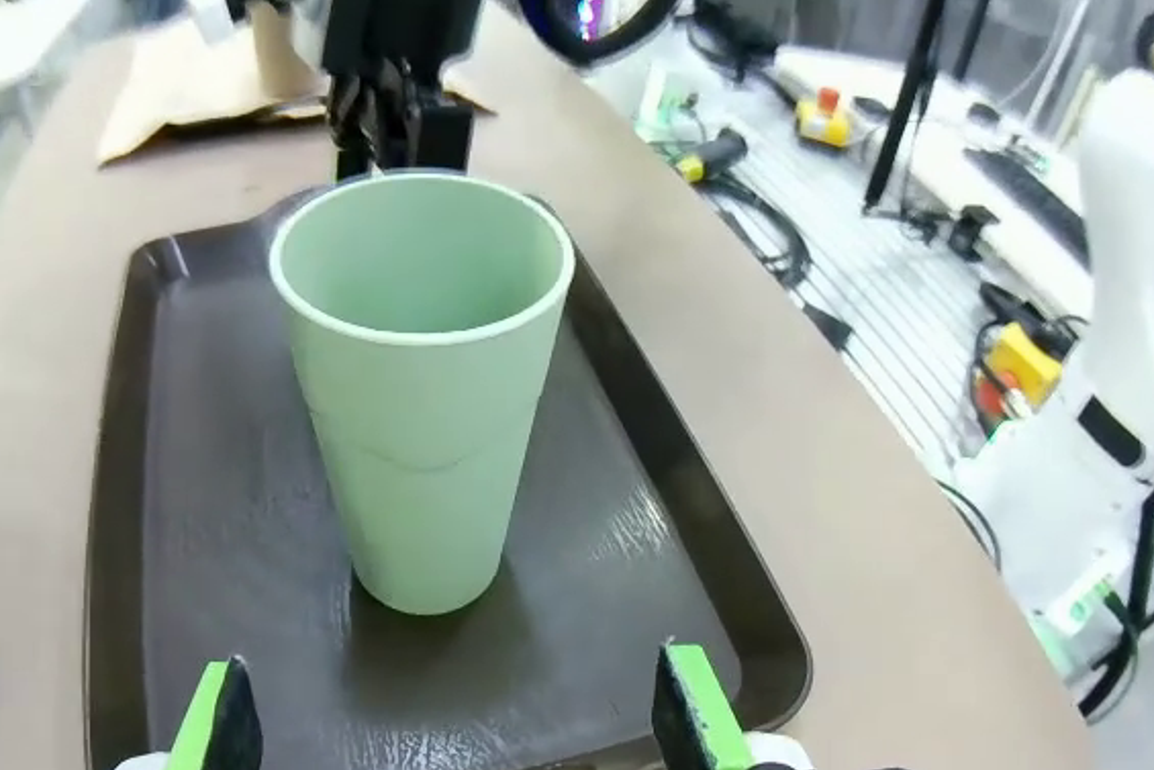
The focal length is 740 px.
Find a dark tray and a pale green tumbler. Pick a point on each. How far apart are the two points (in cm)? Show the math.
Dark tray: at (397, 715), depth ≈ 28.2 cm
Pale green tumbler: at (421, 282), depth ≈ 25.8 cm
Gap in the image plane ≈ 16.6 cm
Depth gap = 28.2 - 25.8 = 2.4 cm
Distance = √(gap in the image plane² + depth gap²) = √(16.6² + 2.4²) = 16.8 cm
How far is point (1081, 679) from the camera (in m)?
0.445
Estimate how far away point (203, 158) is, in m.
0.573
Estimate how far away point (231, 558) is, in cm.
32.2
